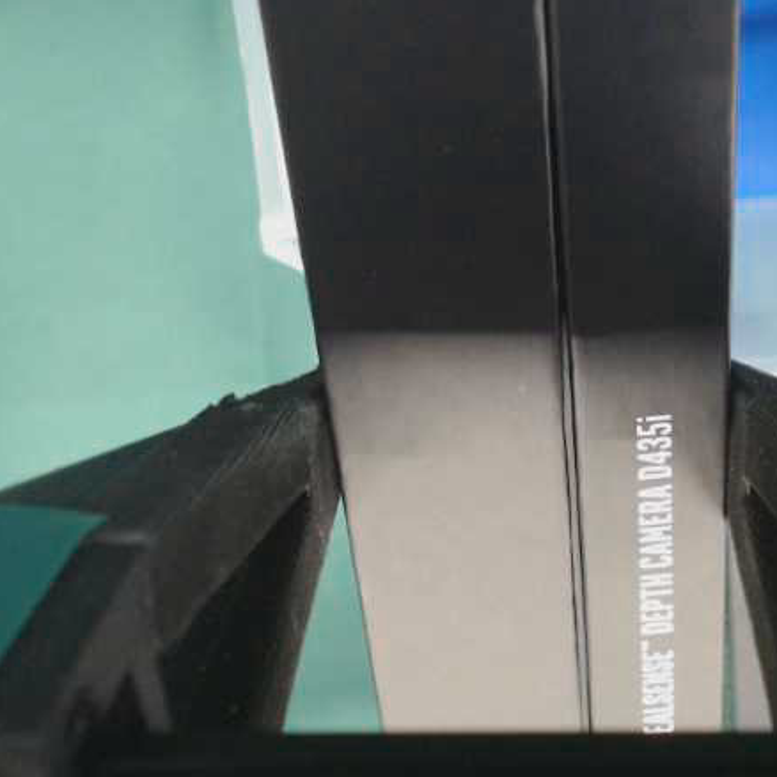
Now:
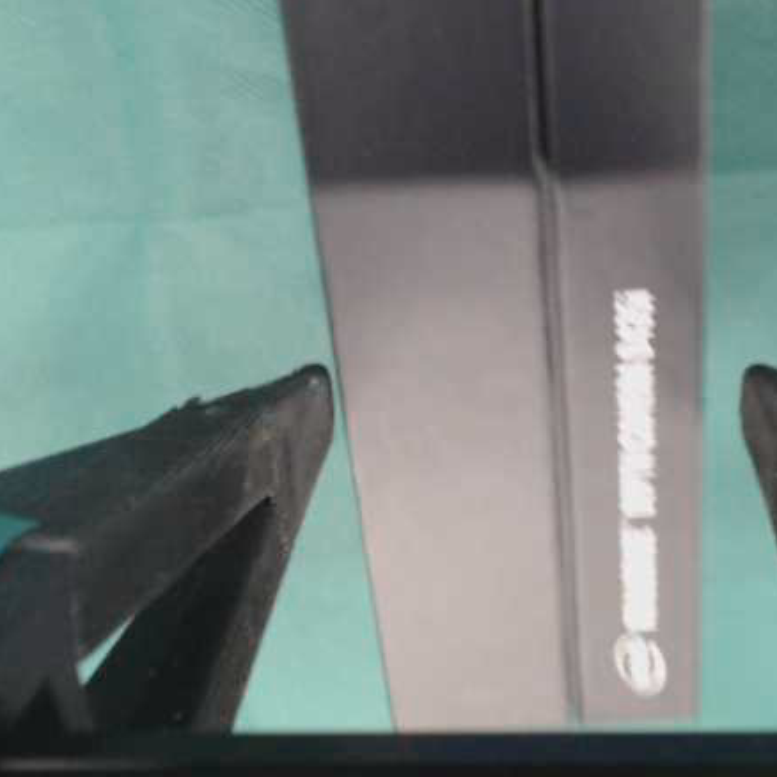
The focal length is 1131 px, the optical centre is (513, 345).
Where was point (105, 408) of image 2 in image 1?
hidden
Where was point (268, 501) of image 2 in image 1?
on the gripper
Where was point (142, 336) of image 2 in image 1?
hidden
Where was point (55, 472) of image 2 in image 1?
on the gripper
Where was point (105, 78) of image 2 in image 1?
hidden
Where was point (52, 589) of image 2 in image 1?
on the gripper
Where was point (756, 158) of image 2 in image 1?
hidden
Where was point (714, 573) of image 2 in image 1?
hidden
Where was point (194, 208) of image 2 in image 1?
hidden
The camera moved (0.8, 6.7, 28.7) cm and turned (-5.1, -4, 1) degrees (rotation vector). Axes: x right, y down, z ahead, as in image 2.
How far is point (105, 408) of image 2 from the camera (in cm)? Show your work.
Match in image 1: hidden, so can't triangulate
Depth ~ 25.9 cm
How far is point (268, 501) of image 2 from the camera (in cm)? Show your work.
Match in image 1: it moves with the camera, so can't triangulate
Depth ~ 15.2 cm
